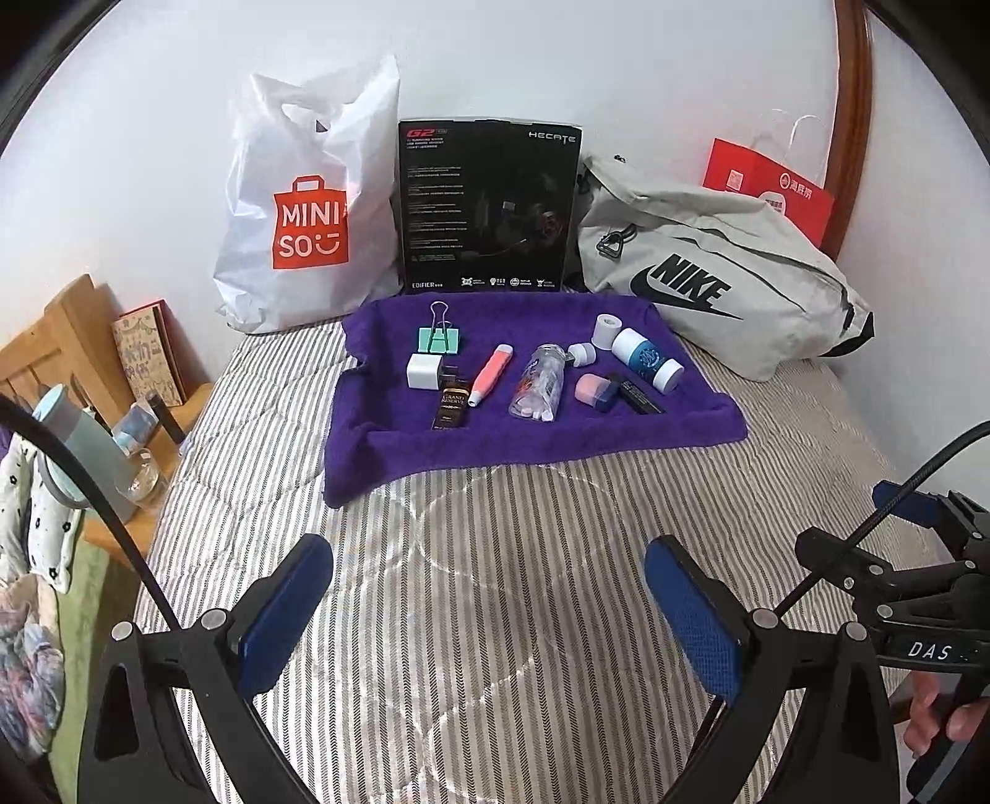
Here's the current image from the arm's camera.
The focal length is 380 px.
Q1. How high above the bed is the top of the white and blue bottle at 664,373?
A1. 0.040 m

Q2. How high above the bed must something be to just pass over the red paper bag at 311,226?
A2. 0.181 m

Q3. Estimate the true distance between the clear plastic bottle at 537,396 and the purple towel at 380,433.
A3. 0.133 m

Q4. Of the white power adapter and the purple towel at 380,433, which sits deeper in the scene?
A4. the white power adapter

